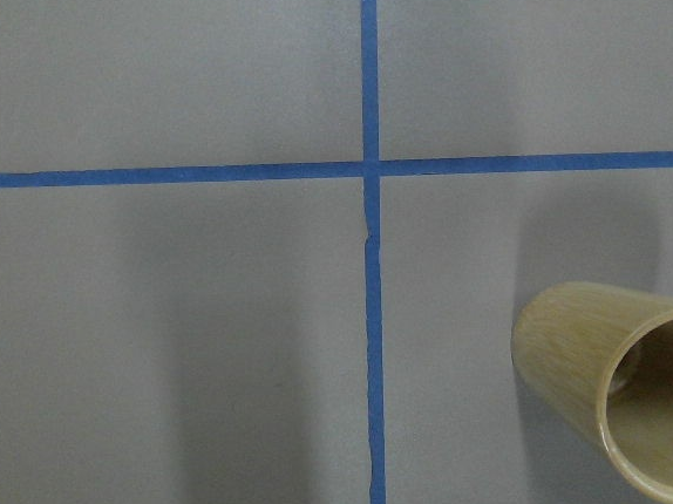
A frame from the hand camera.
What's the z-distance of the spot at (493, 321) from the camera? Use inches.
About 13.6 in from the camera.
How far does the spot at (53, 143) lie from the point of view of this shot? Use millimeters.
I'd estimate 358 mm.
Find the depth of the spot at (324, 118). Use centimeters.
Roughly 34.8 cm.
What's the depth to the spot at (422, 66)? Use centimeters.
About 34.3 cm from the camera.
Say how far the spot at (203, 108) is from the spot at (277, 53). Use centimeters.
Around 5.9 cm, point to point.
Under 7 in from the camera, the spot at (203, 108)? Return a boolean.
False
